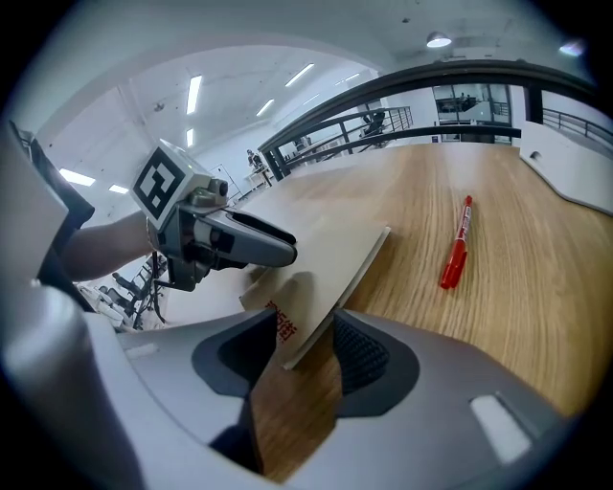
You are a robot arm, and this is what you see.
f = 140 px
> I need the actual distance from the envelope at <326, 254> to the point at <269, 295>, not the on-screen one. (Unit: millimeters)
79 mm
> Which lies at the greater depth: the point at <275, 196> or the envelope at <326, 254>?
the point at <275, 196>
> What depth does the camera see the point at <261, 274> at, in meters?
0.203 m
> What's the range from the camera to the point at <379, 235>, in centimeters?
14.6 cm
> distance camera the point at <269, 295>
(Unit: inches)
6.0 in
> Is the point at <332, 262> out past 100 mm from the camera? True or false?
true
